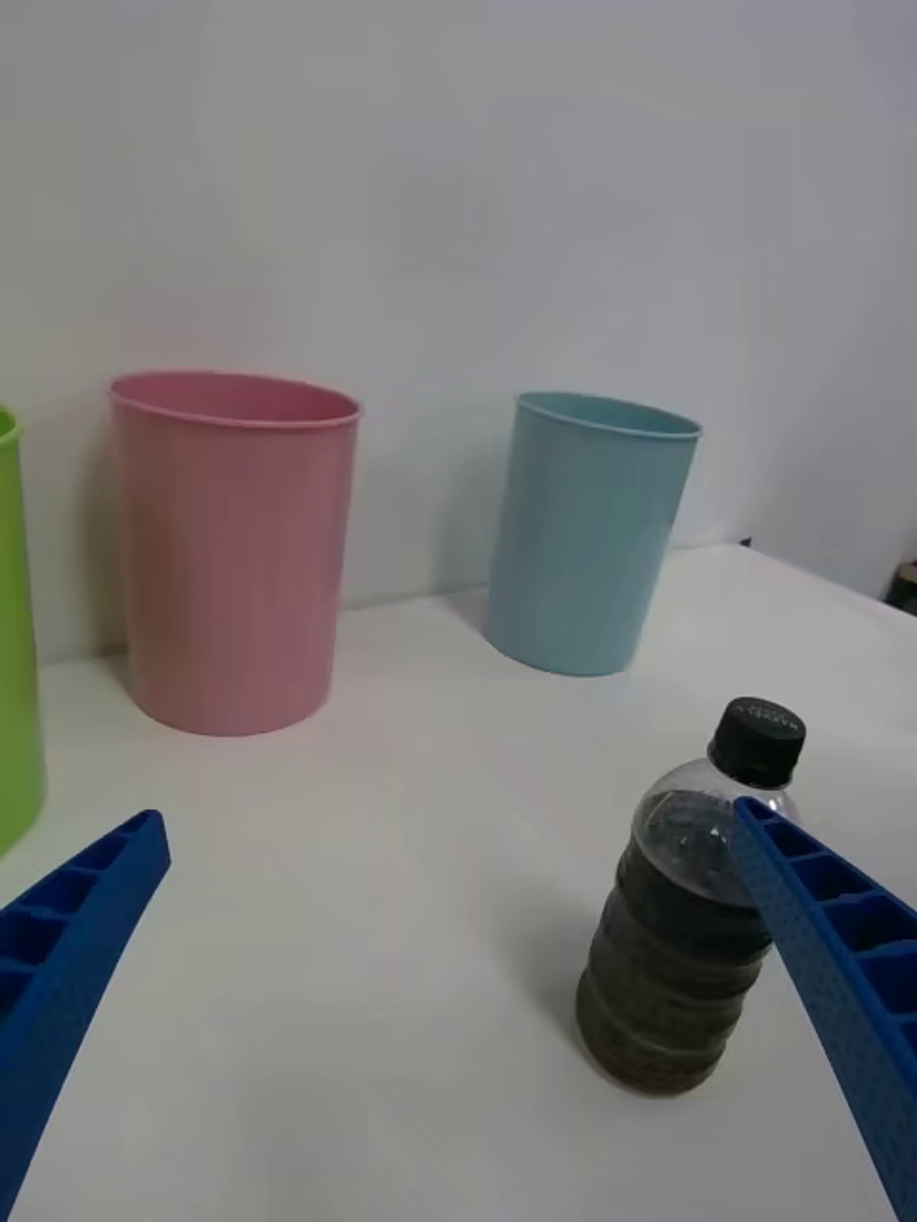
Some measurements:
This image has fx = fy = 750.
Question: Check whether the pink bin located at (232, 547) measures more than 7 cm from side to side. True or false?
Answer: true

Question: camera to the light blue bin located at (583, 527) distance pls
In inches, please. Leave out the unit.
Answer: 24.3

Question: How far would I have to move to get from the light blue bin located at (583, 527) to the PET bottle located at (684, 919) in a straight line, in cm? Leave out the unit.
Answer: 37.8

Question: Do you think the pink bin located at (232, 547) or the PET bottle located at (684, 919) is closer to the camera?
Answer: PET bottle

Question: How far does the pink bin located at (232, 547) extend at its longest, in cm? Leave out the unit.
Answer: 26.6

